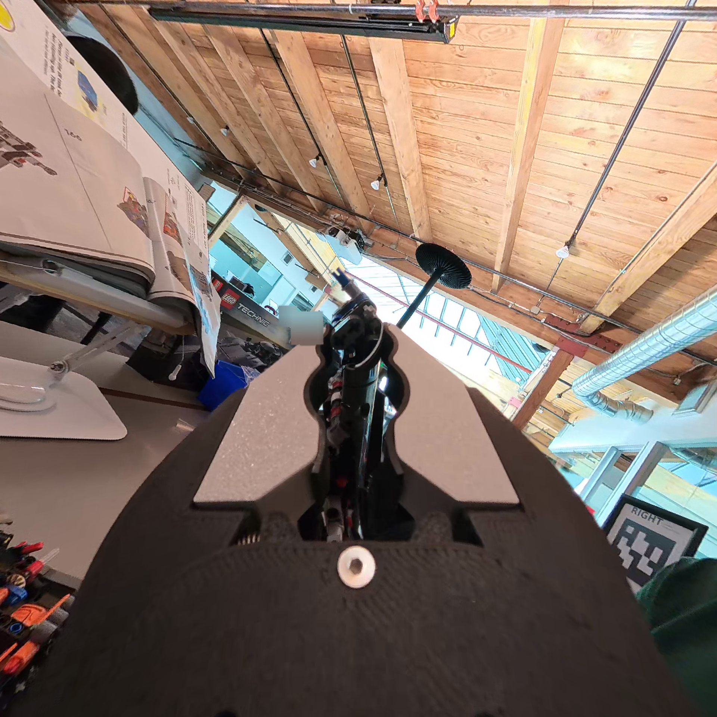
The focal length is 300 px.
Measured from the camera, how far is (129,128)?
1.385 feet

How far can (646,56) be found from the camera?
172.7 cm

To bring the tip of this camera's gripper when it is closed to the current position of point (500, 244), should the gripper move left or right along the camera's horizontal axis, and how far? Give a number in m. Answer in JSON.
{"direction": "right", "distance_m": 1.623}

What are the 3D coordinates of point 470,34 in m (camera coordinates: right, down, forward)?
(0.805, -2.322, 2.158)

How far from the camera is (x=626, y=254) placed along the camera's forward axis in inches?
113.73

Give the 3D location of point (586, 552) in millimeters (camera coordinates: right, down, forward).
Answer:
(41, 35, 55)

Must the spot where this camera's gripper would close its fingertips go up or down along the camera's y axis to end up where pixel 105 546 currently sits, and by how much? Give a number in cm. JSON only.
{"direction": "down", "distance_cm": 5.0}

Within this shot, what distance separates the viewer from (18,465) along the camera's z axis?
0.943 feet

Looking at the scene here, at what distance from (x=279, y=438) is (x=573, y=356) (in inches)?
188.56

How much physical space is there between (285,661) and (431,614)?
21mm

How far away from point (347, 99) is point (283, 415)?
4.400 m

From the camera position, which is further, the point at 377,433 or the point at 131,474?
the point at 131,474

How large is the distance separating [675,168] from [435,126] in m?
1.952

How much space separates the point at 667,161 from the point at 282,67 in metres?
3.925

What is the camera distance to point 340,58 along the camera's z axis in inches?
116.57

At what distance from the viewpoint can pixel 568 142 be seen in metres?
2.355

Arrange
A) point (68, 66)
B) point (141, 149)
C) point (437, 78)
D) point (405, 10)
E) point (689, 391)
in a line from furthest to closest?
point (689, 391), point (437, 78), point (405, 10), point (141, 149), point (68, 66)

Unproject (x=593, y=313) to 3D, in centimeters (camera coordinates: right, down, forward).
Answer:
(253.5, -48.5, 324.4)

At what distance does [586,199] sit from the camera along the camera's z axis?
266.0 centimetres

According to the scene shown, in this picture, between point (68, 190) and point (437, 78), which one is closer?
point (68, 190)

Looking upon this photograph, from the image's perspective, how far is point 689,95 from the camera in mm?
1754

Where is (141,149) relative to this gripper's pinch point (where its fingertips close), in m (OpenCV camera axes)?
(-0.317, -0.290, 0.289)

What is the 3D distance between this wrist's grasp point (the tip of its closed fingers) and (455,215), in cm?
439.4

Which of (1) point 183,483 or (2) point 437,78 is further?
(2) point 437,78

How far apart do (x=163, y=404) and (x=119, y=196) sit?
37.9cm

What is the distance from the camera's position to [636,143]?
6.914ft

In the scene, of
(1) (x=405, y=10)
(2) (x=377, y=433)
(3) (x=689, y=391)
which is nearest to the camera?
(2) (x=377, y=433)
